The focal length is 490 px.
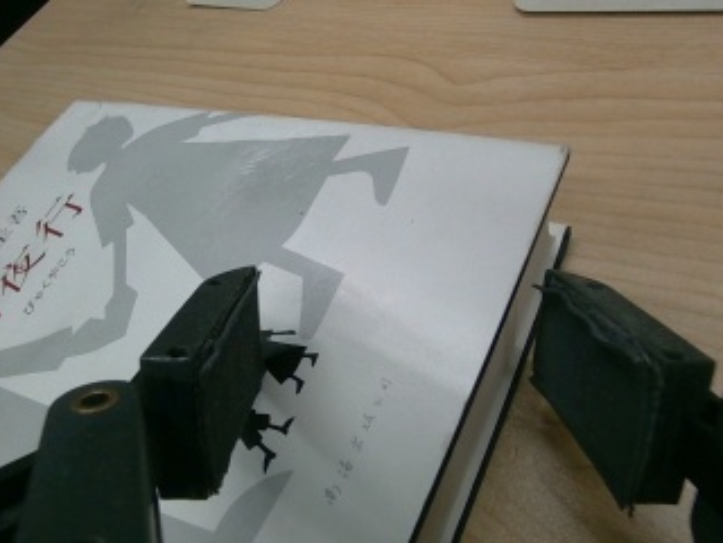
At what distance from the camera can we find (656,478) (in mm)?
66

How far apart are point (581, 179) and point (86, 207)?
15.7 cm

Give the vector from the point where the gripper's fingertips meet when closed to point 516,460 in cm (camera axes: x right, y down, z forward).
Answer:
(2.9, 3.8, 0.3)

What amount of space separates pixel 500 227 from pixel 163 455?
66mm

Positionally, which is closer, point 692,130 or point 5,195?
point 692,130

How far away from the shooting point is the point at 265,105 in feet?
0.750

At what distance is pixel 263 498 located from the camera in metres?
0.082

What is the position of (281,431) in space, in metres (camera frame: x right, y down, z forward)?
(-0.014, 0.028, 0.086)

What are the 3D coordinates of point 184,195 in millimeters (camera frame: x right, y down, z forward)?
(-50, -21, 138)

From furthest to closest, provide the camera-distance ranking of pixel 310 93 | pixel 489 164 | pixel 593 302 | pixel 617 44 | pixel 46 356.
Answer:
pixel 310 93
pixel 617 44
pixel 46 356
pixel 489 164
pixel 593 302

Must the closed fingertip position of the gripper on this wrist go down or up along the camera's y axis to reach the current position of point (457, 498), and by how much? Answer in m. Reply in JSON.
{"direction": "down", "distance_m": 0.036}

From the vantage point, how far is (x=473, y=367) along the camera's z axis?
7.9 cm

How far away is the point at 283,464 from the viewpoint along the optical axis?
8.3 centimetres

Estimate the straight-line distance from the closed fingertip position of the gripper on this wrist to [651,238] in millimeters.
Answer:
74

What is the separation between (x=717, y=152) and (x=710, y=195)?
0.59 inches

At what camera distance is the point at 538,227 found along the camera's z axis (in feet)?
0.290

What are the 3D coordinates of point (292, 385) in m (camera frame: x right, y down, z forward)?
(-0.013, 0.021, 0.089)

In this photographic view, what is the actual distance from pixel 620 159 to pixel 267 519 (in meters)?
0.136

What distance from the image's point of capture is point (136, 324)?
4.44 inches

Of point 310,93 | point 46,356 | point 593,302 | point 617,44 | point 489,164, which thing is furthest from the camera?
point 310,93

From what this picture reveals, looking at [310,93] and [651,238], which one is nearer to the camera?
[651,238]

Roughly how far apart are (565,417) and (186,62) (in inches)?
11.10

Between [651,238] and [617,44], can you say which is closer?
[651,238]

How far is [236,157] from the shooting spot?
138 mm

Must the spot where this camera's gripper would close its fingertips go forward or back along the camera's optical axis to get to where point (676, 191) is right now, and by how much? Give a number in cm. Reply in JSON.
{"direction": "forward", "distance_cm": 2.3}

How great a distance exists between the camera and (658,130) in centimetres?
14.6

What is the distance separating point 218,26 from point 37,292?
0.701 feet
